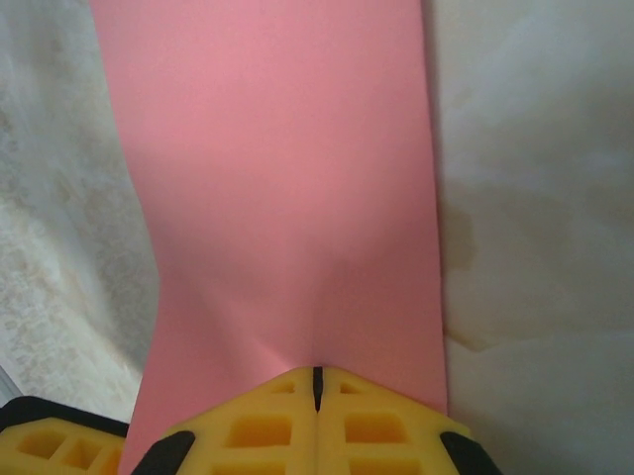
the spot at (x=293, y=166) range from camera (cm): 8.1
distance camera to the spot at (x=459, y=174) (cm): 6.0
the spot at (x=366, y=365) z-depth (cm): 8.5
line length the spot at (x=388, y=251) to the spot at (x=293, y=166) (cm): 2.7
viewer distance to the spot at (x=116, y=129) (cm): 12.1
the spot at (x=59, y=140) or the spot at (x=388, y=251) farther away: spot at (x=59, y=140)
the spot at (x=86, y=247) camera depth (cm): 16.7
